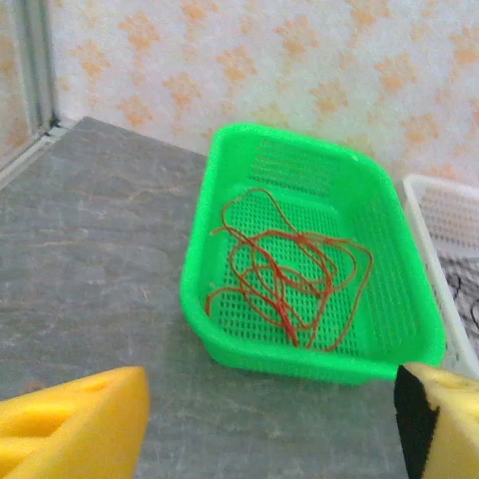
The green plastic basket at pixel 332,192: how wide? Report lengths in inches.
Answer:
10 in.
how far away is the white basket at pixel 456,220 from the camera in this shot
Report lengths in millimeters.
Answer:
631 mm.
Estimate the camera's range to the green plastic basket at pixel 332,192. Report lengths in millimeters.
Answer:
629 mm.
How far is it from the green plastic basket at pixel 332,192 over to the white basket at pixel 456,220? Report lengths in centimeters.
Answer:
21 cm.
